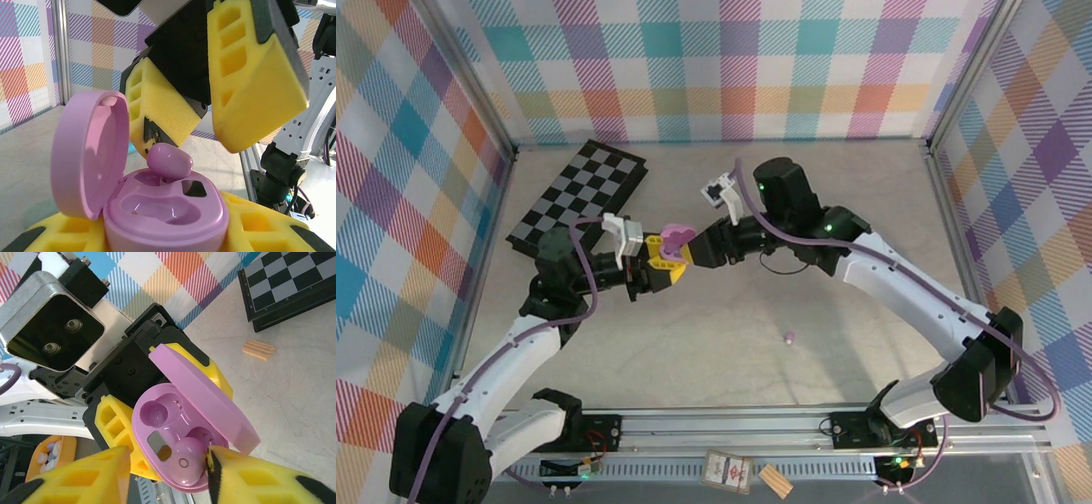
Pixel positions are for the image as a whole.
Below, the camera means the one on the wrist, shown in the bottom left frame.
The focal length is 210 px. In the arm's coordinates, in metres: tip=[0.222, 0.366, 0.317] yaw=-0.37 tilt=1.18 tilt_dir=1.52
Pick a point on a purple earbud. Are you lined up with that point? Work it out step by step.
Purple earbud: pixel (186, 464)
Where the gripper would land if lowered vertically: (173, 458)
Error right in the image: about 0.006 m
Error up in the image: about -0.003 m
Image right, in the arm's axes = (cos(yaw), sin(yaw)) = (cos(-0.37), sin(-0.37)) = (0.932, -0.362)
Image up, in the arm's axes = (-sin(yaw), cos(yaw)) = (0.362, 0.932)
Move = error right * image right + error up * image up = 0.006 * (0.932, -0.362) + (-0.003) * (0.362, 0.932) = (0.005, -0.005) m
New position = tip + move = (0.222, 0.366) + (0.005, -0.005) = (0.227, 0.361) m
Distance to move = sqrt(0.005^2 + (-0.005)^2) = 0.007 m
Lined up (within 0.02 m)? 0.007 < 0.02, so yes
